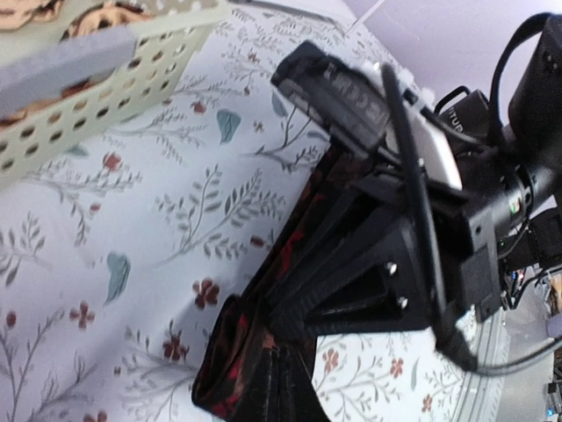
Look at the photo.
For this image, determine the depth of the surface at (439, 25).
A. 120 cm B. 74 cm C. 46 cm D. 28 cm
-> C.
Which lies at the greater depth: the surface at (94, 56) or the surface at (301, 219)?
A. the surface at (301, 219) B. the surface at (94, 56)
-> A.
From where this photo was taken, how far away is the surface at (264, 279)?
A. 17 cm B. 25 cm C. 12 cm
-> A.
